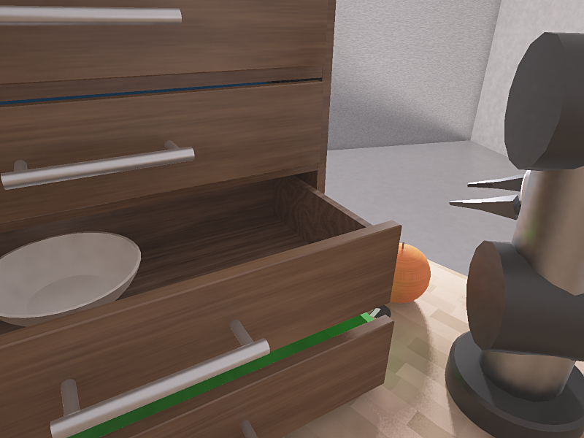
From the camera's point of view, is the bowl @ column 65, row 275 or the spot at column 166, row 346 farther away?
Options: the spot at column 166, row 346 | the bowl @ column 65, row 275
the bowl @ column 65, row 275
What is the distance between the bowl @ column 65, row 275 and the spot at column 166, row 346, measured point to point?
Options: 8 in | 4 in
8 in
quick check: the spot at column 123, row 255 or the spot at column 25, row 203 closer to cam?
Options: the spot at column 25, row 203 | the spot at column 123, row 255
the spot at column 25, row 203
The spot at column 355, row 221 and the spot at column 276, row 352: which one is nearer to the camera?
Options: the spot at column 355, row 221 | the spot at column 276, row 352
the spot at column 355, row 221
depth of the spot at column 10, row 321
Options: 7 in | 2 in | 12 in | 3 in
12 in
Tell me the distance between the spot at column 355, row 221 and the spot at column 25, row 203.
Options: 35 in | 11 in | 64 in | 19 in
11 in
